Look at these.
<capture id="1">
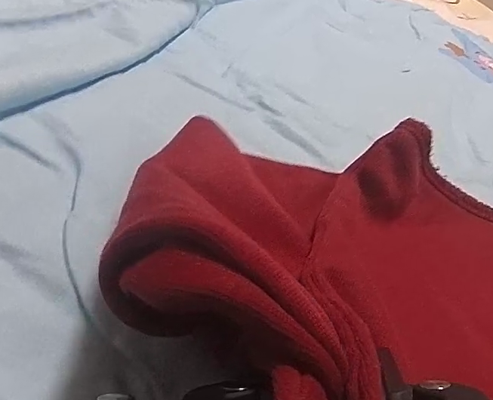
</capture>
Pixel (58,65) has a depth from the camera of 0.290 m.
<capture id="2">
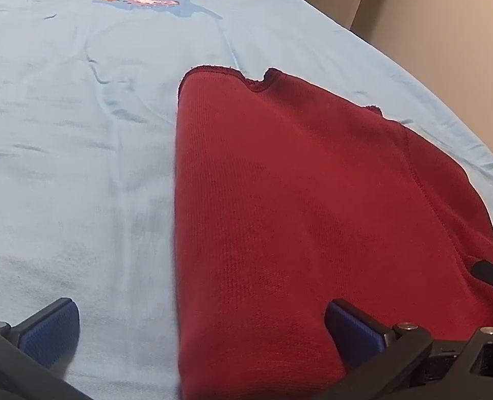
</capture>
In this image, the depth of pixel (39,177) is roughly 0.205 m.
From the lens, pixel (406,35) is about 2.113 m away.
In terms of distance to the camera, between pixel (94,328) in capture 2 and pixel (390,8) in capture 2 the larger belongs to pixel (390,8) in capture 2.
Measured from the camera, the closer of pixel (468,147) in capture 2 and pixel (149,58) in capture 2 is pixel (149,58) in capture 2.
